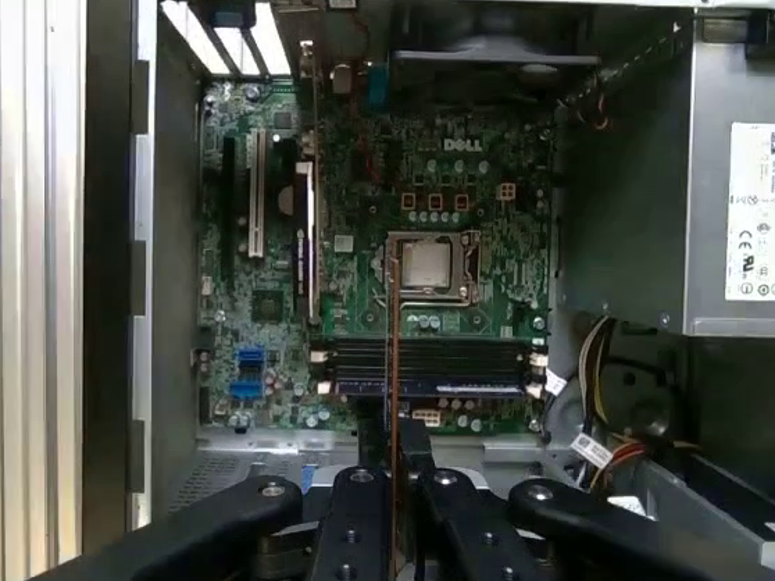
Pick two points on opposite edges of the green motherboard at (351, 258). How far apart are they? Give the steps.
Real span ≈ 24.4 cm
Endpoints: (201, 253), (549, 266)
Apparent span = √((549 − 201)² + (266 − 253)²) = 348 px
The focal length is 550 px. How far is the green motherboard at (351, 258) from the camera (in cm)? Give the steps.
Depth = focal length × real span ÷ apparent span = 550 × 24.4 ÷ 348 = 38.6 cm
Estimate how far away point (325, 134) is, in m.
0.38
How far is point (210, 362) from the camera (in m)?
0.39
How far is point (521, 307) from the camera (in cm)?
38.3
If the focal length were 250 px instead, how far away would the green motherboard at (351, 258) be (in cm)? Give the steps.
Depth = focal length × real span ÷ apparent span = 250 × 24.4 ÷ 348 = 17.5 cm
